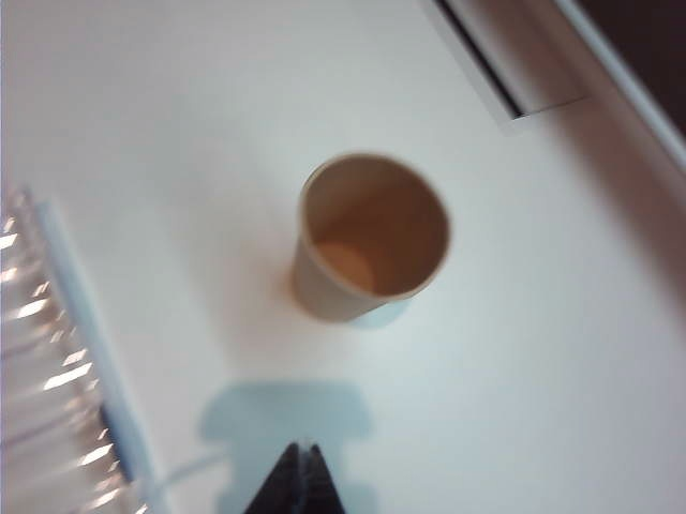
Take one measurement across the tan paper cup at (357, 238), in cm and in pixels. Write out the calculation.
Real size ≈ 7.1 cm
Edges: (299, 232), (448, 249)
Size in pixels = √((448 - 299)² + (249 - 232)²) = 150 px
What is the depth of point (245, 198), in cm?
31.1
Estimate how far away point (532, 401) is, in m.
0.311
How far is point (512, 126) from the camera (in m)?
0.402
